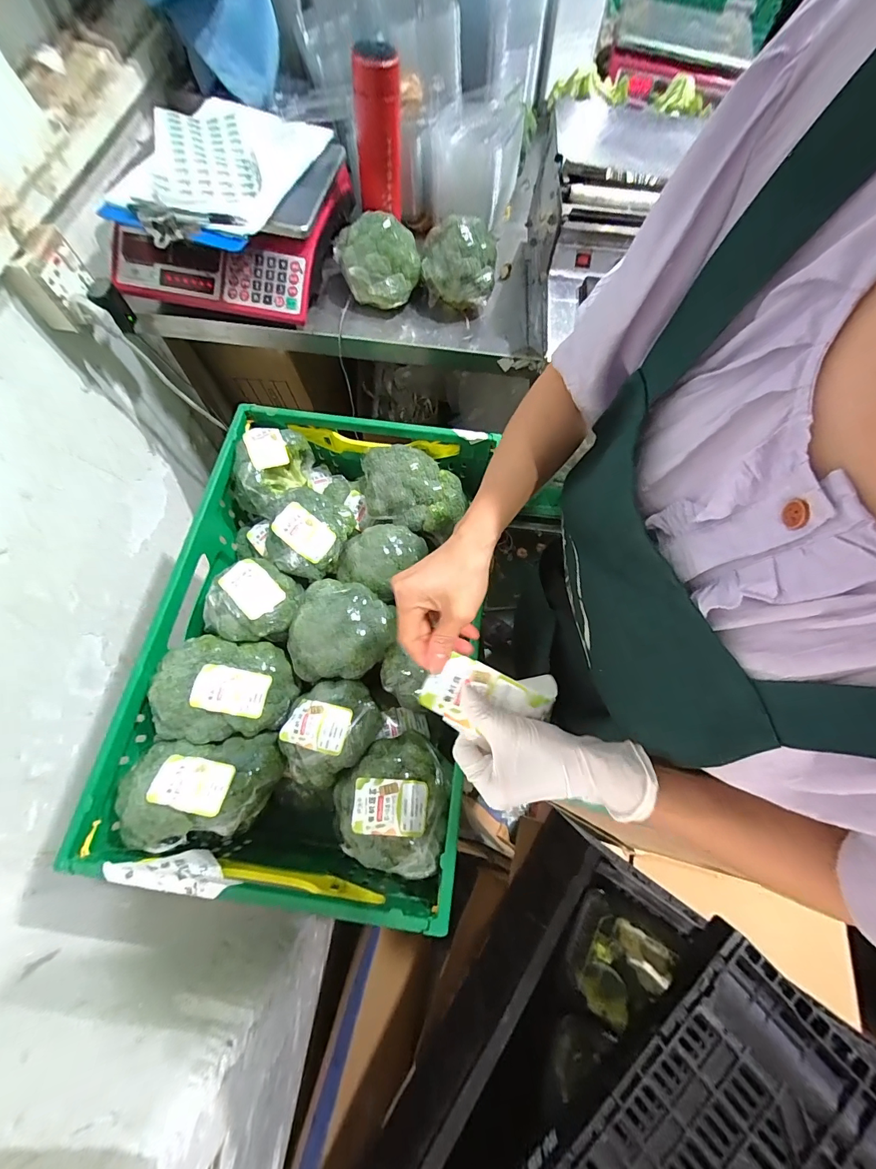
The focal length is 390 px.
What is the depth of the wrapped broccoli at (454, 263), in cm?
62.1
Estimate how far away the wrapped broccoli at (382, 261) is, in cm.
60.5
